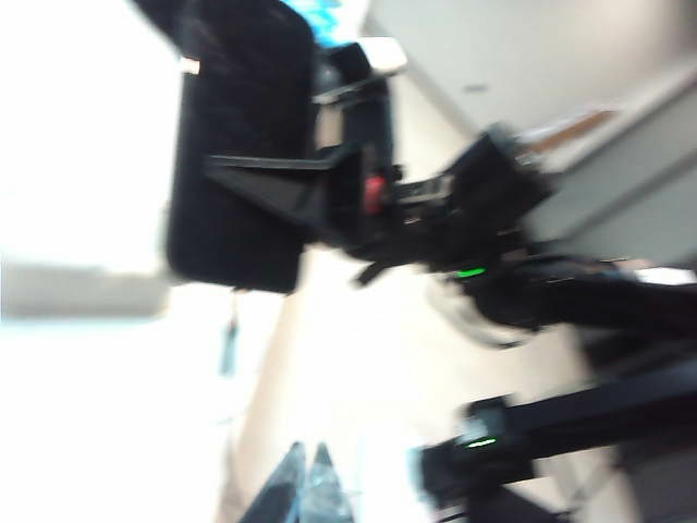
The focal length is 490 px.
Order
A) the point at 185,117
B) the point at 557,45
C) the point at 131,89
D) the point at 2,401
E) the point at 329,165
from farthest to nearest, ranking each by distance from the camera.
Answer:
the point at 557,45 > the point at 131,89 > the point at 2,401 > the point at 329,165 > the point at 185,117

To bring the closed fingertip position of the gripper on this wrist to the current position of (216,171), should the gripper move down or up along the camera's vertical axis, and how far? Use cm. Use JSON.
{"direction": "up", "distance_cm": 8.3}

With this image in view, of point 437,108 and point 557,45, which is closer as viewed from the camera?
point 557,45

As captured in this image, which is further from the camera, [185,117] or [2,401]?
[2,401]

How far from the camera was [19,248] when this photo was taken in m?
0.33

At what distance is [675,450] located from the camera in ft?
8.92

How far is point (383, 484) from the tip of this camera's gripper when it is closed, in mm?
467

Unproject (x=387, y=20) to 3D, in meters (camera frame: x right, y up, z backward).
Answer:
(0.221, 1.833, -3.754)

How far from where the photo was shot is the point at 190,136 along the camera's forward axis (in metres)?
0.24

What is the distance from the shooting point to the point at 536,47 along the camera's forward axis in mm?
3705

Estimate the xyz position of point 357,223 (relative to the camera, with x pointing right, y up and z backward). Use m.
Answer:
(0.000, 0.020, -0.258)

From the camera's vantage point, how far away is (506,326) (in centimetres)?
38.2

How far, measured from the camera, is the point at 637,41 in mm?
3576

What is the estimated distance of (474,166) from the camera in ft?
0.97

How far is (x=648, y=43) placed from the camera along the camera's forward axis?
11.708 ft

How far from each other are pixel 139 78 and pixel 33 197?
292mm

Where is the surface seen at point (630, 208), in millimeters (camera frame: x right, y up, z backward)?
(2014, 400, -3680)

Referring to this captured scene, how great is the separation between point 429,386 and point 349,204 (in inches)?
72.10

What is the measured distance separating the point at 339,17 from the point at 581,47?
10.430 ft

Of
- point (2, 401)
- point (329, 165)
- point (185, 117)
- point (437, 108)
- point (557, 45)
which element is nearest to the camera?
point (185, 117)

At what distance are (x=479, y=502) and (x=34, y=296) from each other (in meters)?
0.52

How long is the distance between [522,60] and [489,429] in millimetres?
3862

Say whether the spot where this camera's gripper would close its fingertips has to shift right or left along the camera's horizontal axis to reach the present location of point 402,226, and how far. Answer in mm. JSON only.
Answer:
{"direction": "right", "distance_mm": 36}

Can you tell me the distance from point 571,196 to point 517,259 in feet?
13.36

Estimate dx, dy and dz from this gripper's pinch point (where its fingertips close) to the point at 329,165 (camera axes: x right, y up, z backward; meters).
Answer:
(-0.006, 0.090, -0.169)

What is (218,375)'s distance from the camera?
442 mm

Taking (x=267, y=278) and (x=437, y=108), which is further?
(x=437, y=108)
